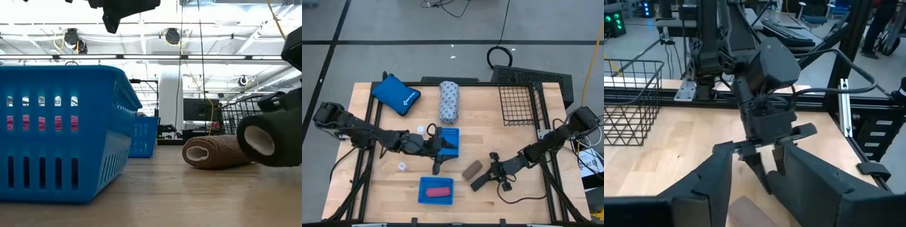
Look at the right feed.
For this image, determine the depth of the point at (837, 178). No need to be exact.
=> 7 centimetres
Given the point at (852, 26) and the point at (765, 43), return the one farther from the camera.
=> the point at (852, 26)
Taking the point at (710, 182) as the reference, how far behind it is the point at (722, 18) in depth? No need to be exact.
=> 29 centimetres
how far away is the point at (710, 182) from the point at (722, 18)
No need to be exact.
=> 35 centimetres
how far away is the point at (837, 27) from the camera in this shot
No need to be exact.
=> 49 centimetres
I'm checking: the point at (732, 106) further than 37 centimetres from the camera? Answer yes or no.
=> yes
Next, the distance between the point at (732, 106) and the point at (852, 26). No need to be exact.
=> 35 centimetres
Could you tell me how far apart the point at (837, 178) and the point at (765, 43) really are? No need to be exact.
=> 26 centimetres
